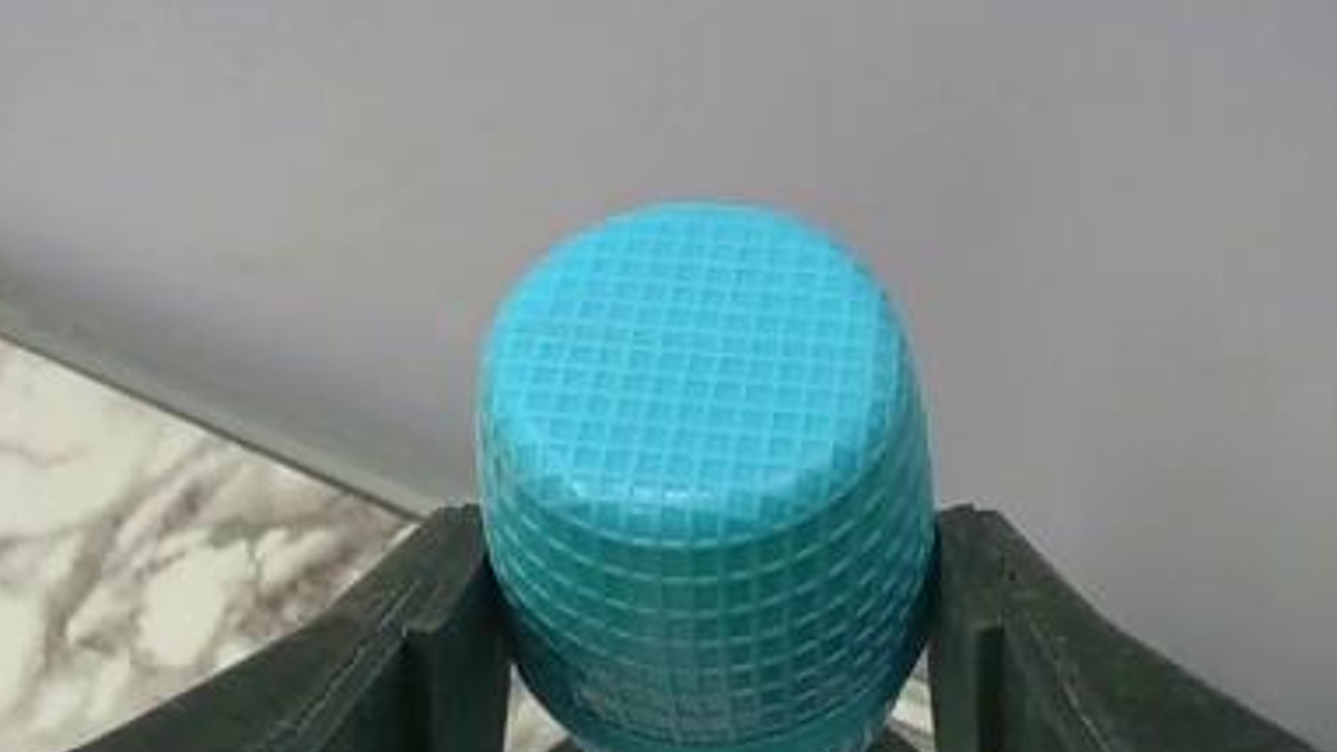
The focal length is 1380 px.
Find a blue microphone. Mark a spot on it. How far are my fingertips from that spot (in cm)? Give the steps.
Where the fingertips would meet: pixel (726, 546), depth ≈ 14.9 cm
Blue microphone: pixel (708, 498), depth ≈ 11.0 cm
Ahead = object depth - fingertip depth = 11.0 - 14.9 = -3.9 cm
Right of the fingertips ≈ 0.0 cm
Down from the fingertips ≈ -0.9 cm
Straight-line distance = √(ahead² + right² + down²) = √((-3.9)² + 0.0² + (-0.9)²) = 4.0 cm
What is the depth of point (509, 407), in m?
0.116
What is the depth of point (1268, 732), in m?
0.085
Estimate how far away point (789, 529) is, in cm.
11.1
